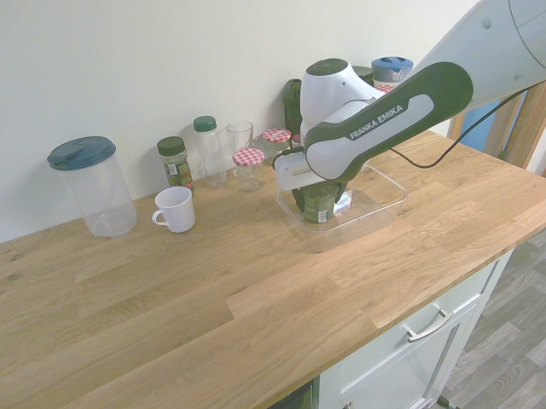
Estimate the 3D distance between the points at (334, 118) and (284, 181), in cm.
21.5
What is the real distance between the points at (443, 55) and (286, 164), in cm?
35.1
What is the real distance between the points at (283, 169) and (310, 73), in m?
0.191
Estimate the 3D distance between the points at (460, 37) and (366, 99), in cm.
18.3
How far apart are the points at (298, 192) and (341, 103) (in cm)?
23.8
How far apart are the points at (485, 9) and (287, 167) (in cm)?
39.6
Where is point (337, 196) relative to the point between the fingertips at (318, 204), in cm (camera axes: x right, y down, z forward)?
4.1, -2.0, -2.2
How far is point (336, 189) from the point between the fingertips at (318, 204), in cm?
6.0
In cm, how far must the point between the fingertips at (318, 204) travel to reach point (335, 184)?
6.8
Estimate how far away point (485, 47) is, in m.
0.327
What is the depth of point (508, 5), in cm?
30.9
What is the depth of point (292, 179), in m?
0.688
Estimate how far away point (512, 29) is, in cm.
30.9
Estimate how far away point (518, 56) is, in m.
0.317
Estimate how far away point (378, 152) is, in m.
0.439
